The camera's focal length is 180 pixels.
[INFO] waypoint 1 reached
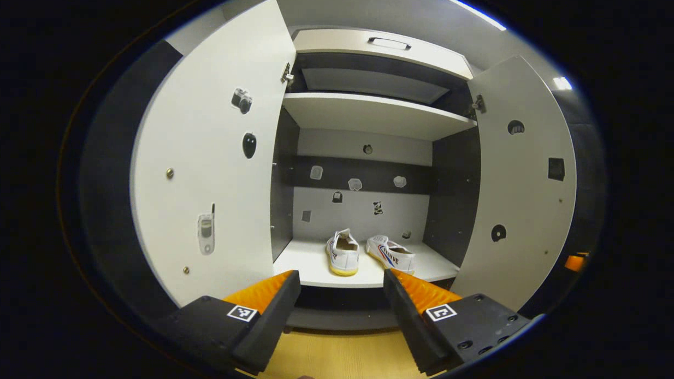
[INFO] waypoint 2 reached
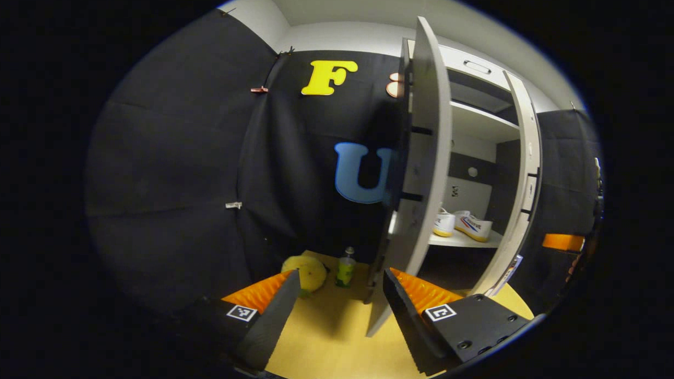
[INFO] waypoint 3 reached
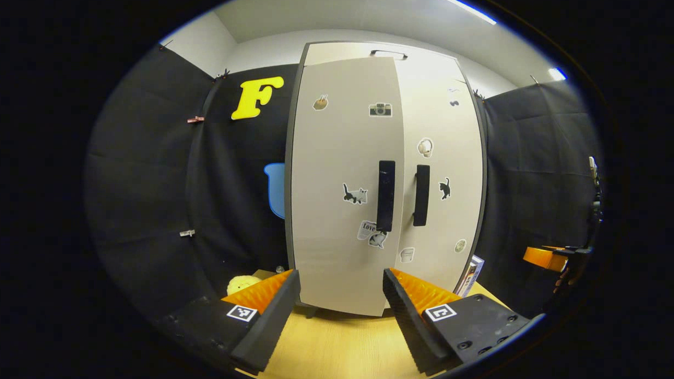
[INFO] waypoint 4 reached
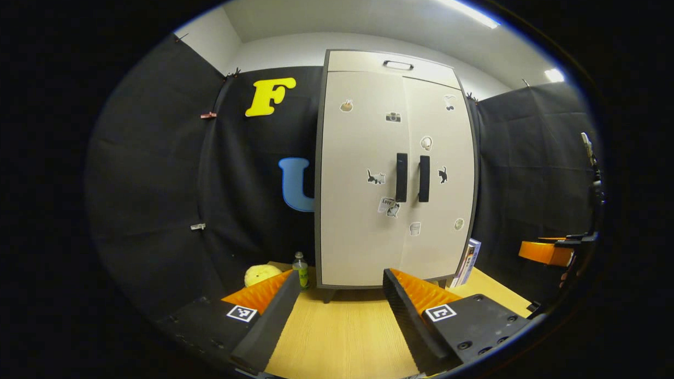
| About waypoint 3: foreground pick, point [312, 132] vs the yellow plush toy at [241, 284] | point [312, 132] |
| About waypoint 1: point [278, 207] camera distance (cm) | 43.5 |
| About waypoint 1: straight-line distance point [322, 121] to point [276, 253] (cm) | 45.5 |
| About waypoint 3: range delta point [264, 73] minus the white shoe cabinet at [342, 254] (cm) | 41.6 |
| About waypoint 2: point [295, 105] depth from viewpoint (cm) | 82.1 |
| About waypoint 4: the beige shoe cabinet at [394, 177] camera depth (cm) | 46.6 |
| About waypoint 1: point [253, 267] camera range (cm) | 24.0 |
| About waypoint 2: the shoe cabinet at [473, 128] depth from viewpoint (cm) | 49.6 |
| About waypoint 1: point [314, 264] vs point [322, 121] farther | point [322, 121] |
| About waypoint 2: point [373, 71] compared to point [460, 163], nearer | point [460, 163] |
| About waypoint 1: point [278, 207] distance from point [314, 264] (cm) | 19.4 |
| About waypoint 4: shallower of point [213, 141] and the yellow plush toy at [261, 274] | yellow plush toy at [261, 274] |
